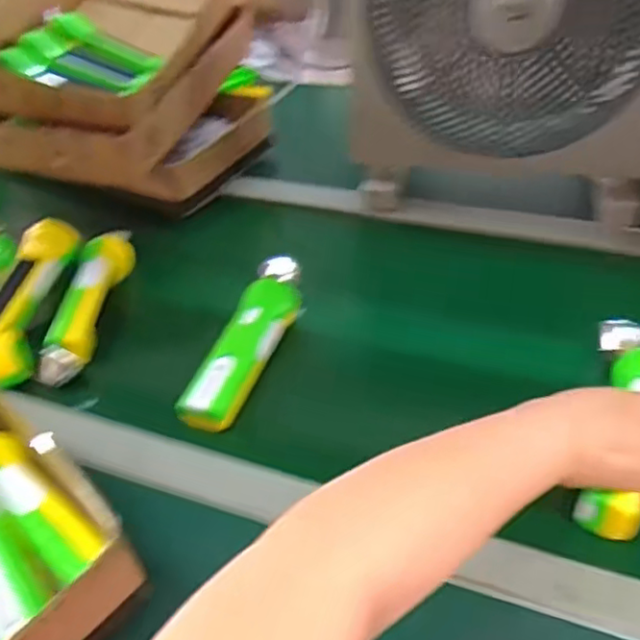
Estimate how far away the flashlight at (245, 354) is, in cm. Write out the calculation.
Edge pixels: (297, 261), (194, 428)
Real span ≈ 19.0 cm
Span in the image = √((297 − 194)² + (428 − 261)²) = 196 px
Focal length ≈ 630 px
Depth = focal length × real span / span in the image = 630 × 19.0 / 196 = 61.1 cm
